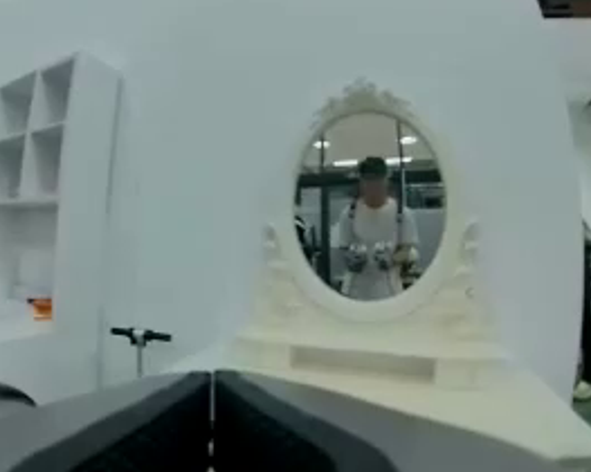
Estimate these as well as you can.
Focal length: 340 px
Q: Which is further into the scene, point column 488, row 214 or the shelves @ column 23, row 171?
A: shelves @ column 23, row 171
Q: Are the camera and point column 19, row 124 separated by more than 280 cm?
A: No.
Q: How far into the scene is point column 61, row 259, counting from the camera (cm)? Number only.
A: 103.1
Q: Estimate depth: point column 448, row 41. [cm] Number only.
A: 94.3
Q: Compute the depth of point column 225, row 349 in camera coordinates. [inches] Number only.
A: 40.9
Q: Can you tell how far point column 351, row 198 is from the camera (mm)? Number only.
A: 1025
